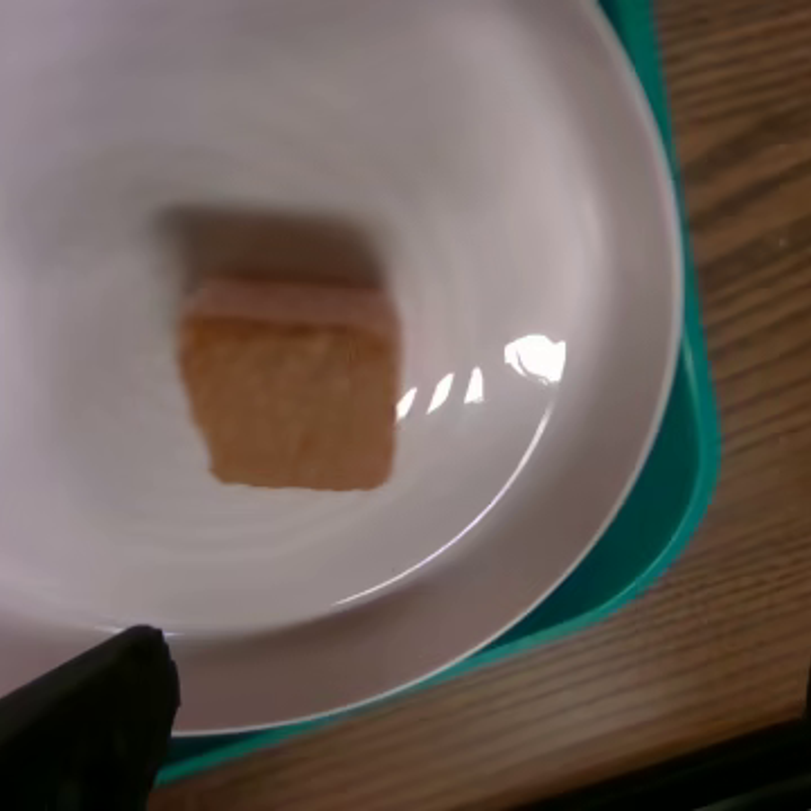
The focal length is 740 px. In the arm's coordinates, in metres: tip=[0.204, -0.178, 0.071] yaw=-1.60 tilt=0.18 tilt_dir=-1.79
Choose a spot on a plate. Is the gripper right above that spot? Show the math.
Plate: at (7, 519)
Going straight down, the gripper lands at: (430, 400)
Offset right in the picture ≈ -0.092 m
Offset up in the picture ≈ -0.023 m
Picture right, in the arm's axes = (cos(yaw), sin(yaw)) = (cos(-1.60), sin(-1.60)) = (-0.029, -1.000)
Picture up, in the arm's axes = (-sin(yaw), cos(yaw)) = (1.000, -0.029)
Move = offset right × picture right + offset up × picture up = -0.092 × (-0.029, -1.000) + (-0.023) × (1.000, -0.029) = (-0.020, 0.093) m
New position = tip + move = (0.204, -0.178) + (-0.020, 0.093) = (0.184, -0.085) m
Distance to move = √((-0.020)² + 0.093²) = 0.095 m
Lined up (within 0.02 m)? 0.095 ≥ 0.02, so no
